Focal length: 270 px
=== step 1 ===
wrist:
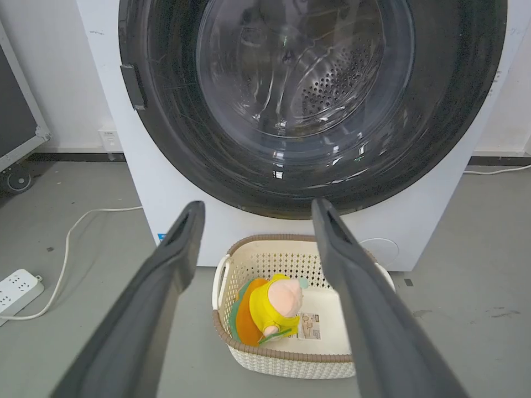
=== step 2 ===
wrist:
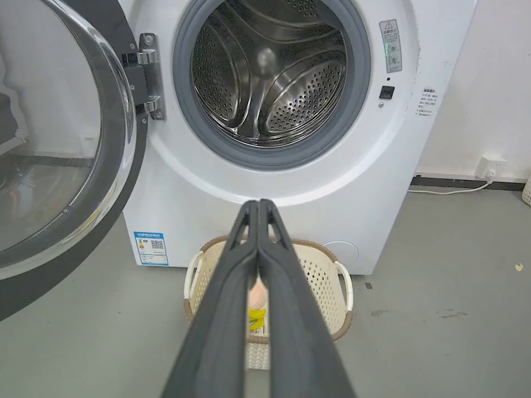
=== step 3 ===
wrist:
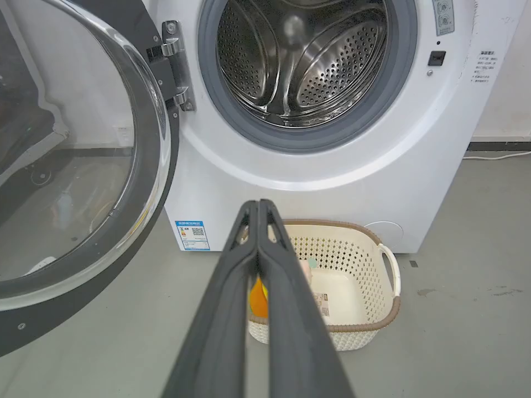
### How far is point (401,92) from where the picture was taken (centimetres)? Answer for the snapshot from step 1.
40.1 centimeters

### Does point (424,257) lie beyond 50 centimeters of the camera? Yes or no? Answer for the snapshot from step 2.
yes

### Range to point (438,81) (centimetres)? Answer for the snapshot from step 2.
44.0 centimeters

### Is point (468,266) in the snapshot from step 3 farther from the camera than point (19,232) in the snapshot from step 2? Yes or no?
yes

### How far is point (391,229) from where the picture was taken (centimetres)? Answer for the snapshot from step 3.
62.1 centimeters

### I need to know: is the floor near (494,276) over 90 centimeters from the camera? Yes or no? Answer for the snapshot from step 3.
no

